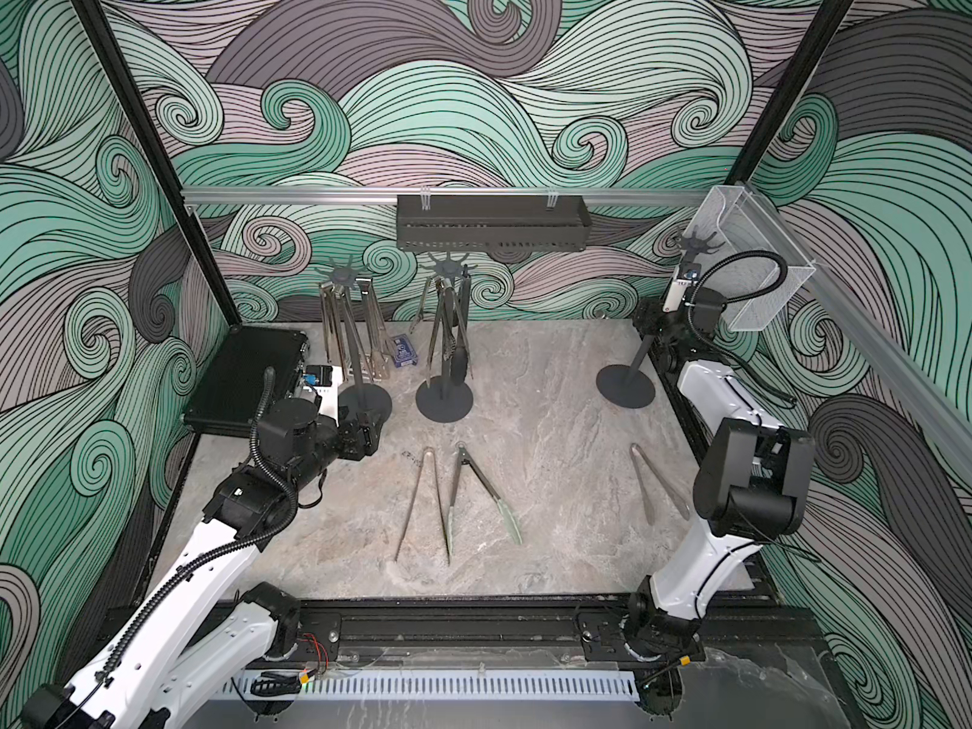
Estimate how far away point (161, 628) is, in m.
0.422
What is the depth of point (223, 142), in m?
0.904
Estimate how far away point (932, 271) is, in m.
0.595
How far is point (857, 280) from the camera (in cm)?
69.8
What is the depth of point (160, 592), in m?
0.443
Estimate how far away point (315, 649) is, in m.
0.721
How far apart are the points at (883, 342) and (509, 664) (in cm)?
75.0
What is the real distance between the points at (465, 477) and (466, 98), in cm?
75.4
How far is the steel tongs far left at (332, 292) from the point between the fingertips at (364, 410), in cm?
20.4
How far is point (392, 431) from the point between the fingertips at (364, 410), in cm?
28.8
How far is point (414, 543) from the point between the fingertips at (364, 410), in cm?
30.6
